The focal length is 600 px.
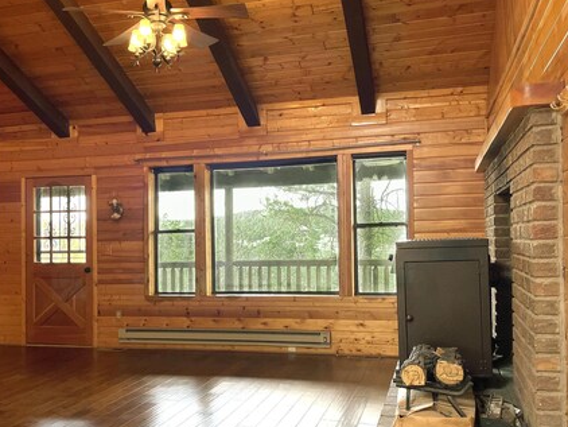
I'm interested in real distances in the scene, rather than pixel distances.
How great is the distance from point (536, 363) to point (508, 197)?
1.86 m

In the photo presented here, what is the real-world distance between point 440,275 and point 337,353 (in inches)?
130

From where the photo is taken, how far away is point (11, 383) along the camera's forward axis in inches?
207

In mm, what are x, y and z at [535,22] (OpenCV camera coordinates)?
(1256, -960, 3217)

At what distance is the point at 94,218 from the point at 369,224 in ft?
11.0

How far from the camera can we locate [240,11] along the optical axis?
4.06 metres

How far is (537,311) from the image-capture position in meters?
2.56

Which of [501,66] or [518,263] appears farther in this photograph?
[501,66]

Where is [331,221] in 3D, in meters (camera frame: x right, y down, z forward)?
(0.56, 0.10, 7.28)

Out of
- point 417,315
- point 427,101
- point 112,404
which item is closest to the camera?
point 417,315

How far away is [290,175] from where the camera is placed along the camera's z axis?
7522 mm

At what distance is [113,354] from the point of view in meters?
6.75

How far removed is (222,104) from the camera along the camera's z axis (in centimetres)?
696

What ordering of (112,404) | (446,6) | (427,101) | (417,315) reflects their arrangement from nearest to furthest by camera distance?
(417,315)
(112,404)
(446,6)
(427,101)

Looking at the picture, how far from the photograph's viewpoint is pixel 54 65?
650cm

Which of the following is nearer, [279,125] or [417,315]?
[417,315]

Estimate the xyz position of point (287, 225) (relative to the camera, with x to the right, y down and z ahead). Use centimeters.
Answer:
(3, 15, 753)

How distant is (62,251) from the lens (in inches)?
293

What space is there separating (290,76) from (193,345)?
325 centimetres

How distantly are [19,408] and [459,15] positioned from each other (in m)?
4.96

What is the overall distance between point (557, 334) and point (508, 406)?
2.16 feet

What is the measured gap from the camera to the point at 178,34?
13.9 ft

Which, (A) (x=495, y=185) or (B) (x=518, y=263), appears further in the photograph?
(A) (x=495, y=185)
